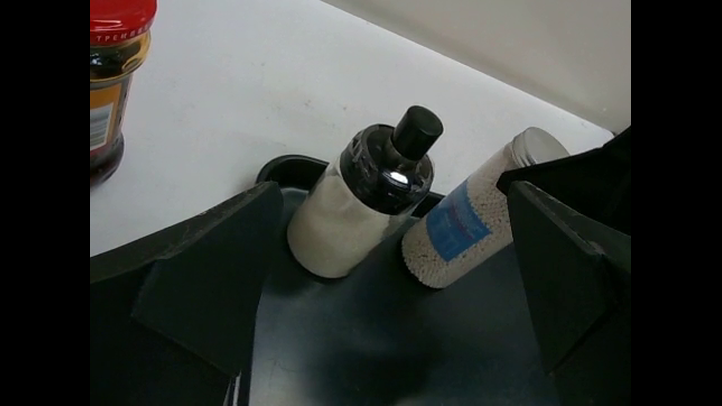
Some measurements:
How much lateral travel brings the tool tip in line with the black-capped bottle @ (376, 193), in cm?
Left 1.3 cm.
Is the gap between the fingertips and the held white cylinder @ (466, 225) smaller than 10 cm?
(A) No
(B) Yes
A
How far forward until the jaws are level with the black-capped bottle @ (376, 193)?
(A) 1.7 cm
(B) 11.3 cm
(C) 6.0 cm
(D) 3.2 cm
C
